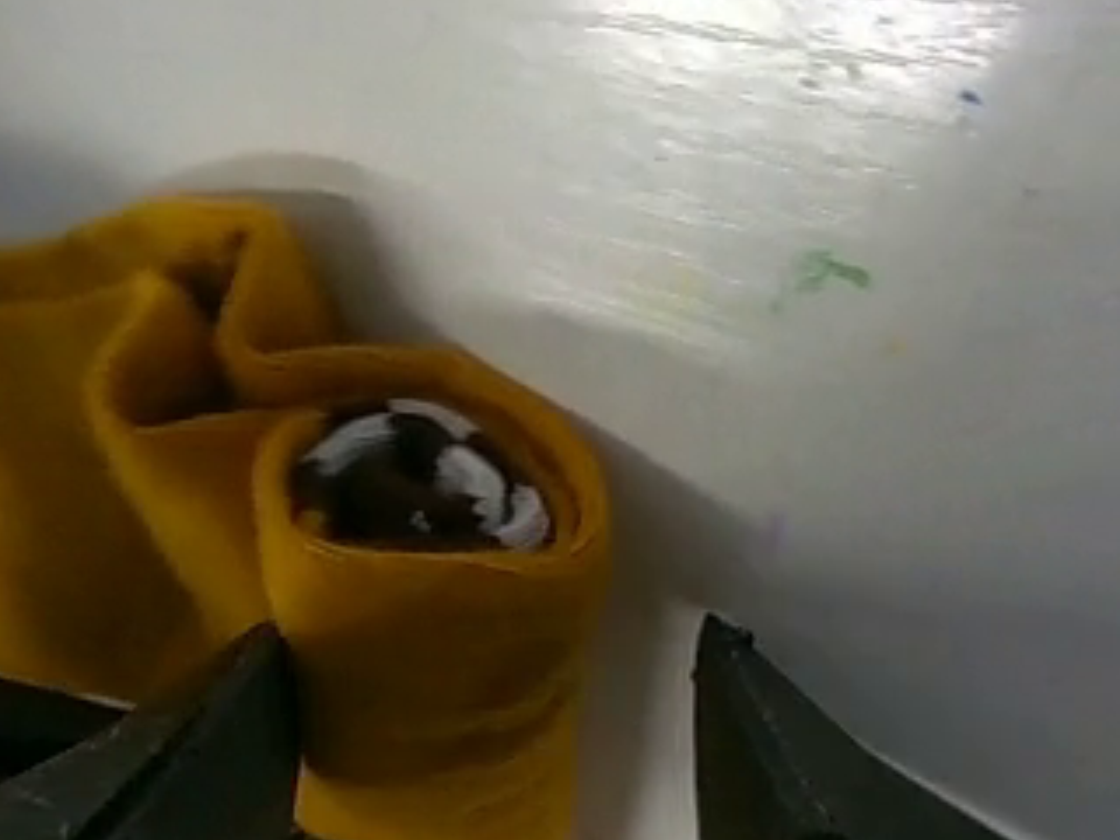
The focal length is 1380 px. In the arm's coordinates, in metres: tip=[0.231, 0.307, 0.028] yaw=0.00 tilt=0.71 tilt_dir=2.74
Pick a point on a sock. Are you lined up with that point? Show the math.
Sock: pixel (19, 460)
Where the gripper would land if it went straight down: (493, 660)
Offset right in the image ≈ -0.072 m
Offset up in the image ≈ 0.002 m
Image right, in the arm's axes = (cos(yaw), sin(yaw)) = (cos(0.00), sin(0.00)) = (1.000, 0.000)
Image up, in the arm's axes = (-sin(yaw), cos(yaw)) = (0.000, 1.000)
Move = offset right × image right + offset up × image up = -0.072 × (1.000, 0.000) + 0.002 × (0.000, 1.000) = (-0.072, 0.002) m
Target = tip + move = (0.231, 0.307) + (-0.072, 0.002) = (0.159, 0.309) m
Length of the move = √((-0.072)² + 0.002²) = 0.072 m
Lined up (within 0.02 m)? 0.072 ≥ 0.02, so no
